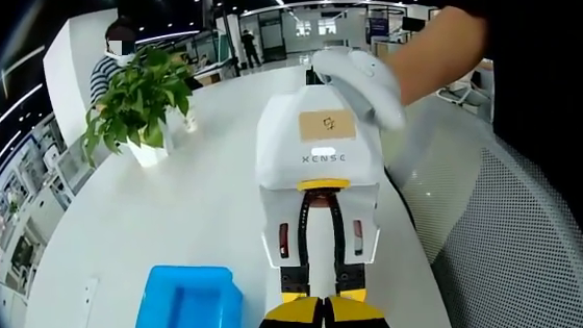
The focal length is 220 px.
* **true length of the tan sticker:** 2.4 centimeters
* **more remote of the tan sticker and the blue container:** the blue container
